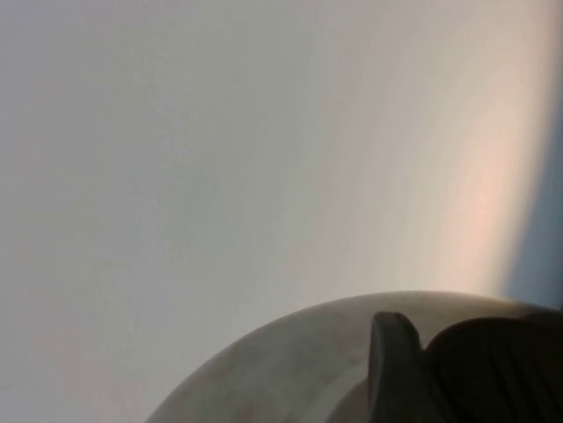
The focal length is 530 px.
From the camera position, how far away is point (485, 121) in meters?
0.620

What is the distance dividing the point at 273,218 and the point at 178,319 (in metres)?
0.125

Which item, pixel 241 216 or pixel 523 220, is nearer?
pixel 241 216

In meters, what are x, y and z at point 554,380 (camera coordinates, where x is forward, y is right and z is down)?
(0.115, 0.059, 0.035)

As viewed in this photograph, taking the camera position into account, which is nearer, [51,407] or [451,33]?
[51,407]

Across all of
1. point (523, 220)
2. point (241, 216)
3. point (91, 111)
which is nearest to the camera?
point (91, 111)

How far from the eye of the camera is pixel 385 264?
0.599 m

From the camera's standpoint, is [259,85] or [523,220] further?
[523,220]

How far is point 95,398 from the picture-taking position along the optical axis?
1.463 ft

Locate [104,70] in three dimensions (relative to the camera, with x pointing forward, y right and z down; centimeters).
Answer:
(37.9, -12.3, -10.5)

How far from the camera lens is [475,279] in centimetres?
70.2

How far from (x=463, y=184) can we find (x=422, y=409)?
595 millimetres

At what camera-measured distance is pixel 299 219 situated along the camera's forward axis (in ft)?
1.683

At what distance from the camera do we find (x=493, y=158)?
64.9 centimetres

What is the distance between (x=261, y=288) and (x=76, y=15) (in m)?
0.280

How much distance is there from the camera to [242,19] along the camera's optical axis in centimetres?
42.2

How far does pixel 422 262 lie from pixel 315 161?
21.6 cm

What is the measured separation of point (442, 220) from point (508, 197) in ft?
0.388

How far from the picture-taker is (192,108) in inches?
16.61

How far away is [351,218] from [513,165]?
0.857 feet

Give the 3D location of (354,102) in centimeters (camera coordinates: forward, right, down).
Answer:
(51.0, 7.4, -11.1)

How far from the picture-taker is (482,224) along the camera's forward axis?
0.676 m

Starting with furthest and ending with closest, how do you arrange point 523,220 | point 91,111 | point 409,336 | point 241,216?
1. point 523,220
2. point 241,216
3. point 91,111
4. point 409,336
